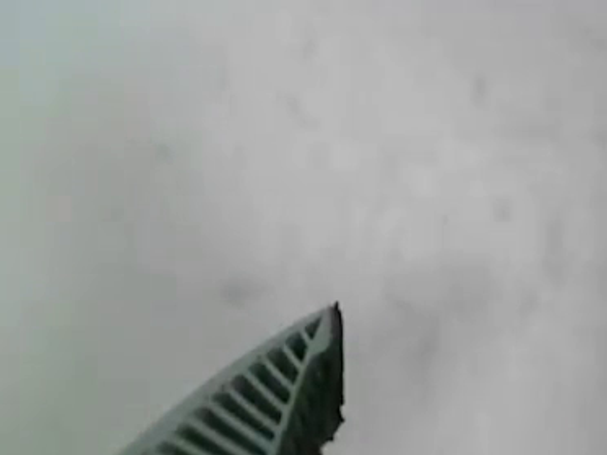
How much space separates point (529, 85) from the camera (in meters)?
0.171

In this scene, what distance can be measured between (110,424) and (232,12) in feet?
0.349

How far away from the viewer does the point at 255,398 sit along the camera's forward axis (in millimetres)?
107

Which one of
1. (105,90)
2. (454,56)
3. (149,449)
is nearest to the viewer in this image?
(149,449)

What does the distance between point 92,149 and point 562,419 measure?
13.1 centimetres

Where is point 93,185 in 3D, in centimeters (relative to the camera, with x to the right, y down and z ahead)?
(-5.3, -1.1, 19.4)

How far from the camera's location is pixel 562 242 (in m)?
0.161

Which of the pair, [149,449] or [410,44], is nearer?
[149,449]

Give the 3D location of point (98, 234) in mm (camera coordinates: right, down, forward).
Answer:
(-51, 1, 191)

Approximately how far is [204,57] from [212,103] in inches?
0.52

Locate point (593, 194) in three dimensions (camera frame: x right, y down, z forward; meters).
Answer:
(0.065, -0.007, 0.162)

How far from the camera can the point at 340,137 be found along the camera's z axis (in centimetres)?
18.0

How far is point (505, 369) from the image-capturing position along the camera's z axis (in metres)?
0.159

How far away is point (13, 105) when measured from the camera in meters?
0.205

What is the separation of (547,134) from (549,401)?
0.196 feet

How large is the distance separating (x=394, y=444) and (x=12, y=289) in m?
0.102

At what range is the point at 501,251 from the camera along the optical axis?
164 millimetres

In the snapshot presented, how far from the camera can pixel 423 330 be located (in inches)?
6.50

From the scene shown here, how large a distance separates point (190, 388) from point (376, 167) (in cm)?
6.7

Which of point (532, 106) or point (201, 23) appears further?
point (201, 23)

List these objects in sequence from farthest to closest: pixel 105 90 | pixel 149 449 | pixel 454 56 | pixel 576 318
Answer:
pixel 105 90
pixel 454 56
pixel 576 318
pixel 149 449

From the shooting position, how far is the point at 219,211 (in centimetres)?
18.4

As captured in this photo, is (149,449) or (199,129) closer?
(149,449)
